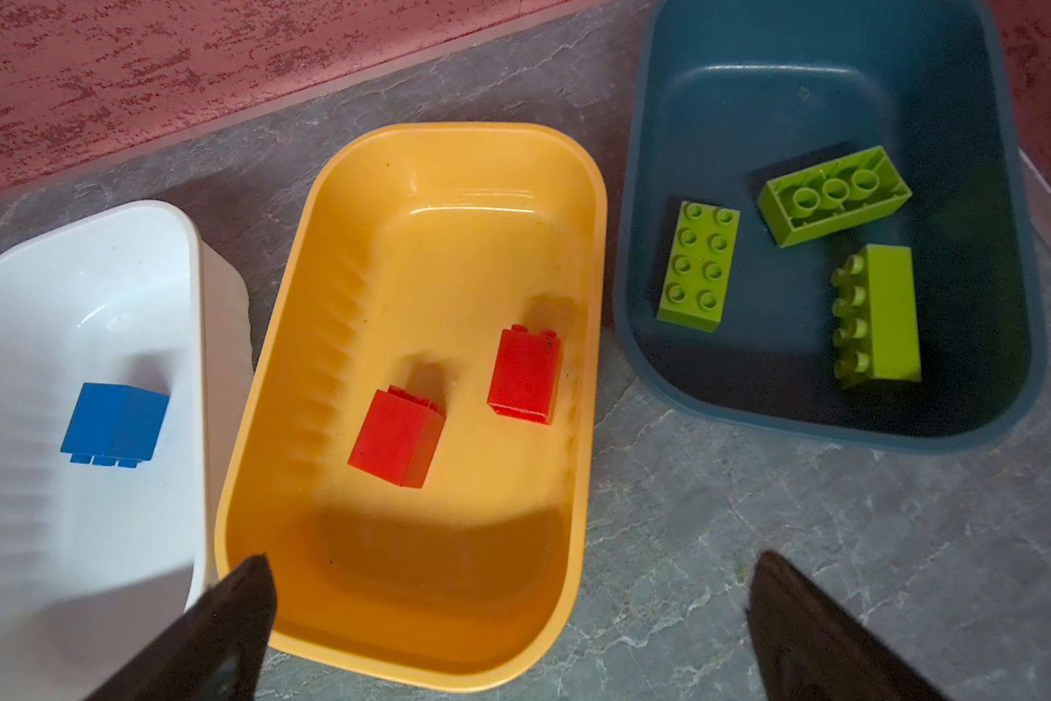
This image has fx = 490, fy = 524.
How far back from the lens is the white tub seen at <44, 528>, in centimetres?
About 29.3 centimetres.
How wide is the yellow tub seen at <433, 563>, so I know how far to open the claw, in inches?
About 6.4 inches.
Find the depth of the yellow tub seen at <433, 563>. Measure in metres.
About 0.255 metres.
